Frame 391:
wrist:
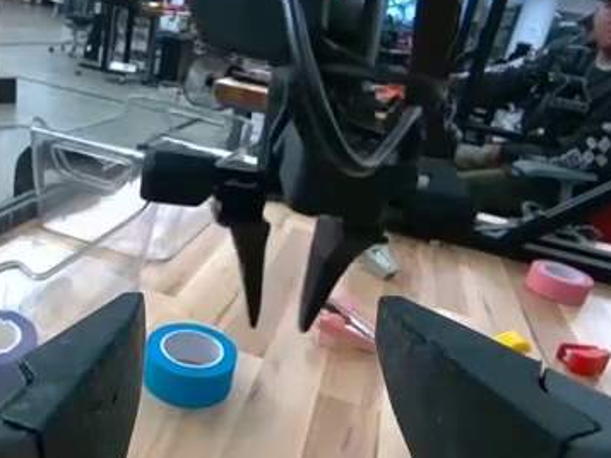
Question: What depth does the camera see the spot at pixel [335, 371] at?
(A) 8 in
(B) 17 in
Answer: B

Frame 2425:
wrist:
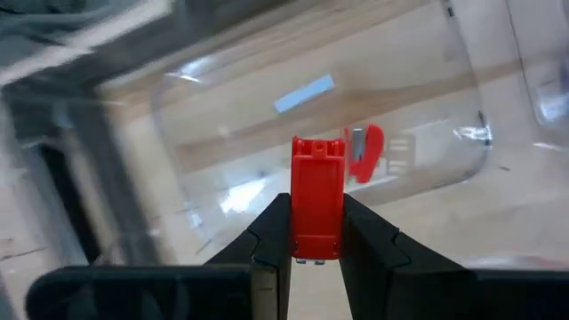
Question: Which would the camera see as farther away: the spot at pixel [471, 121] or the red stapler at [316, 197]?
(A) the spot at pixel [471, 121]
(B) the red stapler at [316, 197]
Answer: A

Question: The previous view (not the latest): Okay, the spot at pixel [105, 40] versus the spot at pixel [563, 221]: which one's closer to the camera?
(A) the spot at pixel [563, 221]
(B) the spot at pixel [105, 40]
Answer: A

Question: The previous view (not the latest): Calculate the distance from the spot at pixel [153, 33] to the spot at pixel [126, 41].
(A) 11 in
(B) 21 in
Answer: A

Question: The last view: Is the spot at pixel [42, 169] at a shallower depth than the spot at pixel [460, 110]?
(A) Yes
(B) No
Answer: B

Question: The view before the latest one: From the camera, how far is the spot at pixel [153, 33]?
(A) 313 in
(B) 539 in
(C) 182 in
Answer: C

